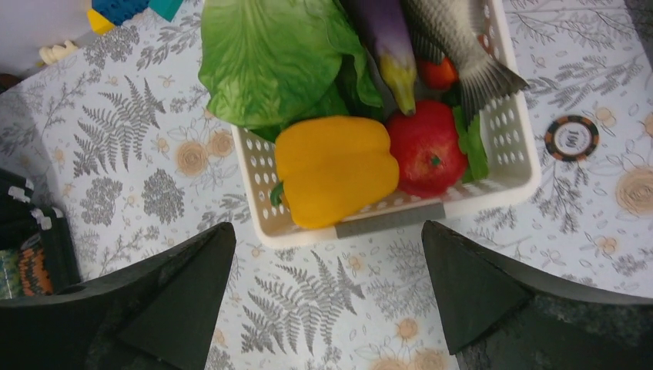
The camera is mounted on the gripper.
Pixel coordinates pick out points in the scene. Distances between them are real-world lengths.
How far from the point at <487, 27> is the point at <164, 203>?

36.1 cm.

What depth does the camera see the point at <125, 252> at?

40.0 cm.

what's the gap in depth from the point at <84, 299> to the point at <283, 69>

16.8 cm.

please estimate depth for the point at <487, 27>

22.8 cm.

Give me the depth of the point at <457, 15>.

23.1 cm.

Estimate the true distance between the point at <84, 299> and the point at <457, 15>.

25.9 cm.

